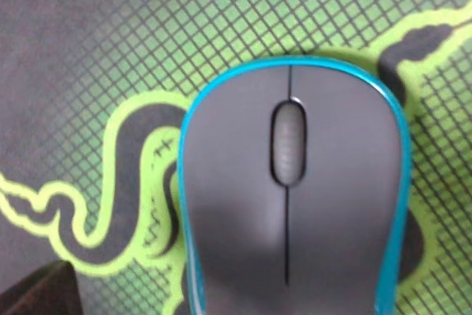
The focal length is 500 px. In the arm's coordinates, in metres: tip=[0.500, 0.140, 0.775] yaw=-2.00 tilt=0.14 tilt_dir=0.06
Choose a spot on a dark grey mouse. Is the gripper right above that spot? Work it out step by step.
Dark grey mouse: at (291, 215)
Where the gripper would land: (280, 288)
Gap right in the image ≈ 0.002 m
Gap up in the image ≈ 0.022 m
Image right, in the arm's axes = (cos(yaw), sin(yaw)) = (cos(-2.00), sin(-2.00)) = (-0.416, -0.909)
Image up, in the arm's axes = (-sin(yaw), cos(yaw)) = (0.909, -0.416)
Move = gap right · image right + gap up · image up = 0.002 · (-0.416, -0.909) + 0.022 · (0.909, -0.416) = (0.019, -0.011) m
Target = tip + move = (0.500, 0.140) + (0.019, -0.011) = (0.519, 0.129) m
Distance to move = √(0.019² + (-0.011)²) = 0.022 m
Lined up (within 0.02 m)? 0.022 ≥ 0.02, so no
